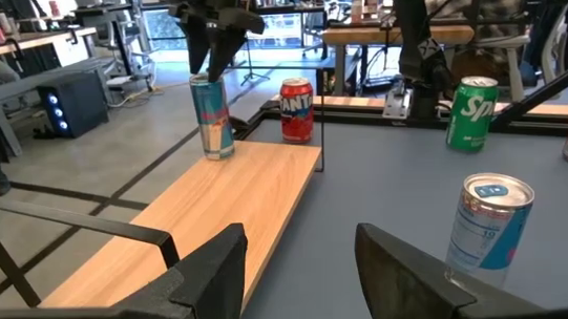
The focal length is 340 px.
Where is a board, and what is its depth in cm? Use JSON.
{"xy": [214, 211], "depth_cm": 46.1}
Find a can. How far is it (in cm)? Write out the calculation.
Location: (211, 115)
Opposite edges: (204, 72), (222, 159)
Size in pixels = √((222 − 204)² + (159 − 72)²) = 89 px
True size ≈ 14.5 cm
Distance from the camera = focal length × true size / size in pixels = 340 × 14.5 / 89 = 55.4 cm
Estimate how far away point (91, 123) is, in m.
3.223
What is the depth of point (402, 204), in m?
0.508
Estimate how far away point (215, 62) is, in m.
0.494
